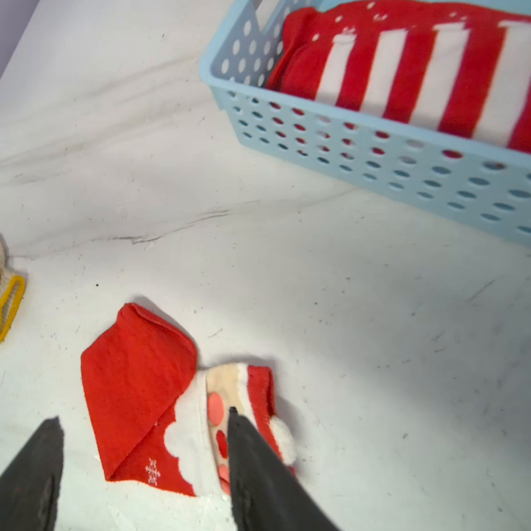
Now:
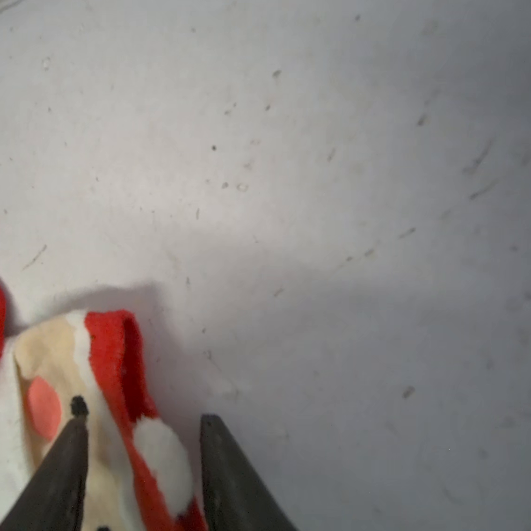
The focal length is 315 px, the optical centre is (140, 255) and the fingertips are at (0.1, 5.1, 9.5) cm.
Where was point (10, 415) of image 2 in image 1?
[196, 408]
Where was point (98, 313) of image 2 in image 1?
[254, 366]
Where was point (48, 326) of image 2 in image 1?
[226, 367]
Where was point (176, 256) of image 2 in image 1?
[292, 348]
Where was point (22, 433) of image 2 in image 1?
[204, 419]
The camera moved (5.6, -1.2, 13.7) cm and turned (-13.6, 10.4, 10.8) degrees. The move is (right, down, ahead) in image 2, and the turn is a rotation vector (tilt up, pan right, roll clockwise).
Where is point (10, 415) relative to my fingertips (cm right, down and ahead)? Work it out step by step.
In image 1: (196, 408)
Lens distortion: small
Without the rotation = (196, 408) rotated by (13.6, -10.4, -10.8) degrees = (155, 315)
Disparity in x = 155 - 10 = 145 px
Pixels from centre = 155 - 140 = 15 px
Depth = (focal length * move right - pixels from centre * move ahead) / disparity = (315 * 5.6 - 15 * 13.7) / 145 = (1764 - 205.5) / 145 = 1558.5 / 145 = 10.7 cm
Right of the camera ≈ -4.4 cm
Down from the camera ≈ 5.1 cm
From the fingertips = (right, down, depth) - fingertips = (-4.4, 5.1, 10.7) - (0.1, 5.1, 9.5) = (-4.5, 0.0, 1.2) cm
Is that point where the fingertips would close? maybe
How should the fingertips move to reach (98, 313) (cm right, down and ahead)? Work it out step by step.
In image 1: (254, 366)
Lens distortion: small
Without the rotation = (254, 366) rotated by (13.6, -10.4, -10.8) degrees = (199, 268)
Disparity in x = 199 - 98 = 101 px
Pixels from centre = 199 - 140 = 59 px
Depth = (focal length * move right - pixels from centre * move ahead) / disparity = (315 * 5.6 - 59 * 13.7) / 101 = (1764 - 808.3) / 101 = 955.7 / 101 = 9.5 cm
Right of the camera = (x - centre x) * depth / focal length = (98 - 140) * 9.5 / 315 = -1.3 cm
Down from the camera = (y - centre y) * depth / focal length = (313 - 255) * 9.5 / 315 = 1.7 cm
From the fingertips = (right, down, depth) - fingertips = (-1.3, 1.7, 9.5) - (0.1, 5.1, 9.5) = (-1.4, -3.4, 0.0) cm
Is that point where the fingertips would close? no
